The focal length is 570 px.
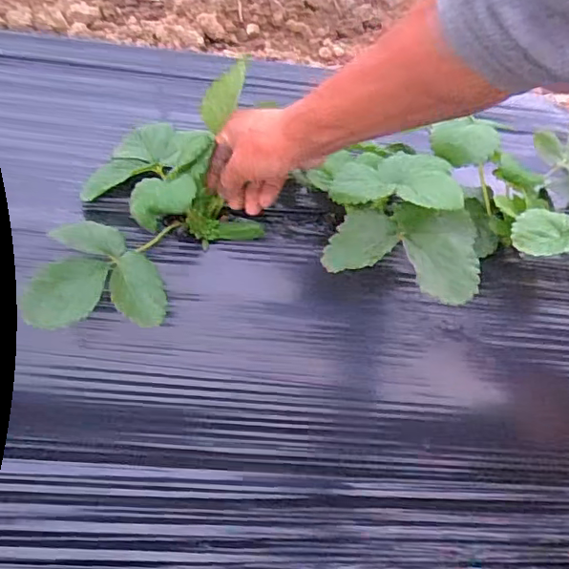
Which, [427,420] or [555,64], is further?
[427,420]

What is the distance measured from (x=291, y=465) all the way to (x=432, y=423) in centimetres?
15.1

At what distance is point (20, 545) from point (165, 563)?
0.457 ft

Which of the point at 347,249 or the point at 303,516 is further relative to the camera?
the point at 303,516

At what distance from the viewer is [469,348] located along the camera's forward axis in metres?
0.58

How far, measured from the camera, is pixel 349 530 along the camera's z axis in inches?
22.99

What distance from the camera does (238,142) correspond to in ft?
1.58

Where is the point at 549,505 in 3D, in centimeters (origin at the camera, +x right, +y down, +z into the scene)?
(28.7, 23.9, 61.5)

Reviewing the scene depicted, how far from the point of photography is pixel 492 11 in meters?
0.28

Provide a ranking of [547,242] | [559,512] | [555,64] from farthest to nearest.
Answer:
[559,512] → [547,242] → [555,64]

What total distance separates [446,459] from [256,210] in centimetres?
32.3

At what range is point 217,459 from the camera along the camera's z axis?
571 millimetres

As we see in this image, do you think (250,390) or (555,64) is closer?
(555,64)

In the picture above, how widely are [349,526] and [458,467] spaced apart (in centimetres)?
12.9

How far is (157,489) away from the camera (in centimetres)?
56.6

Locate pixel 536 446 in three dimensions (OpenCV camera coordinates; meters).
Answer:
(0.263, 0.169, 0.594)

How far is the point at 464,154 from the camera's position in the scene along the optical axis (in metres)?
0.56

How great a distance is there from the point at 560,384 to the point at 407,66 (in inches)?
15.63

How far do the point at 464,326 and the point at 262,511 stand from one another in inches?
10.99

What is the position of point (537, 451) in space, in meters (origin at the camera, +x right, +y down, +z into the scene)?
(0.266, 0.175, 0.595)

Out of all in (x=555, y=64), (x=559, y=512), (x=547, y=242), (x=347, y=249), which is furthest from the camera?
(x=559, y=512)

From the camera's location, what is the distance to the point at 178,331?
0.55 meters

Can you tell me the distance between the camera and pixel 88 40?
85.0 cm
